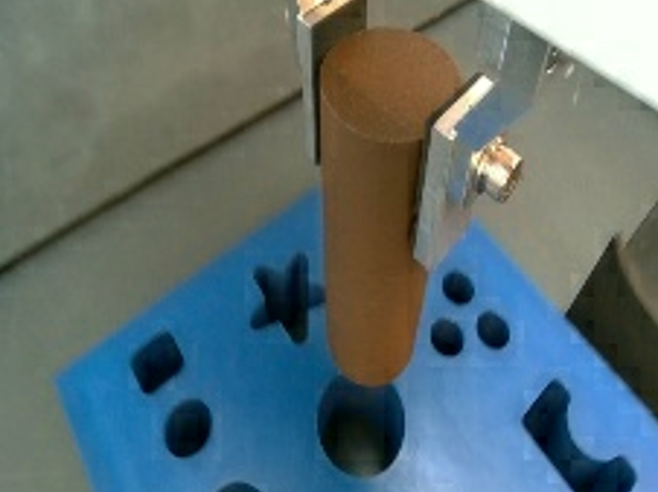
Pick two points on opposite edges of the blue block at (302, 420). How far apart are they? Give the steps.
Physical size: about 28.6 cm
Endpoints: (71, 420), (653, 420)
Apparent size = 653 - 71 = 582 px
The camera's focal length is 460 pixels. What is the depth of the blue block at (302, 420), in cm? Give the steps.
Depth = focal length * physical size / apparent size = 460 * 28.6 / 582 = 22.6 cm
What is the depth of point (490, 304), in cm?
25.5
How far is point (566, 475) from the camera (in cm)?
23.8
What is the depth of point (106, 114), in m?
0.328
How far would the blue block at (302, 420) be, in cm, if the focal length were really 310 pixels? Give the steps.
Depth = focal length * physical size / apparent size = 310 * 28.6 / 582 = 15.2 cm
